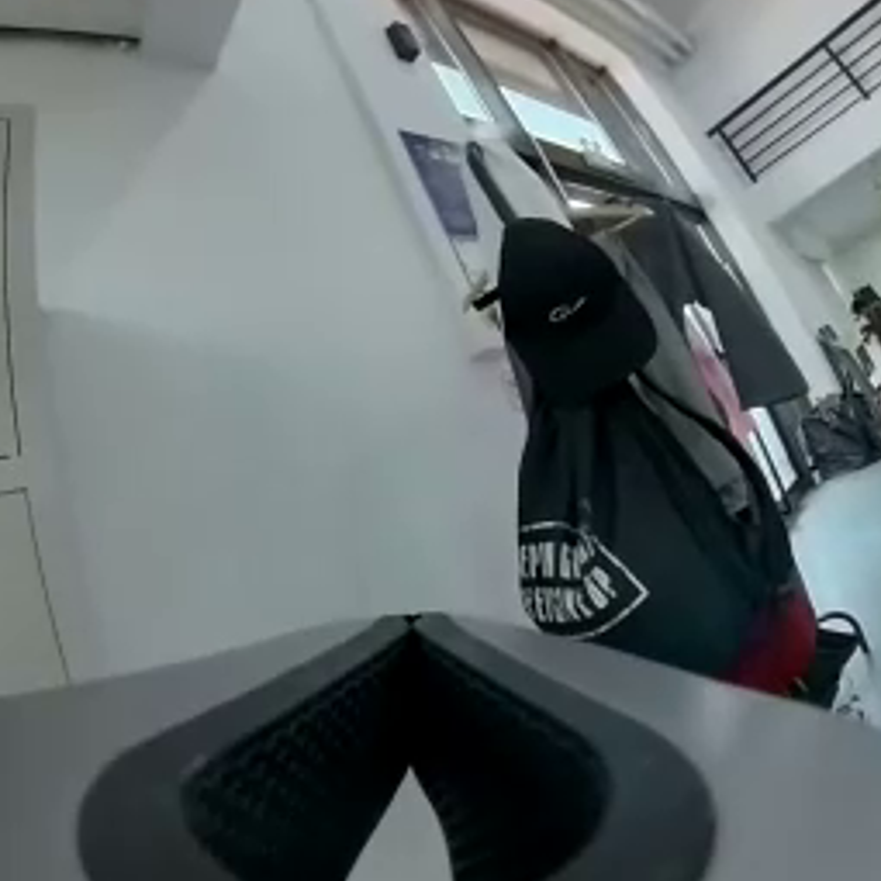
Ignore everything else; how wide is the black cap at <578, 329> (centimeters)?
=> 15.9 cm
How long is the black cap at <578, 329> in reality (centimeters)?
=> 24.9 cm
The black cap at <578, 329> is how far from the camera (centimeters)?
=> 62.9 cm
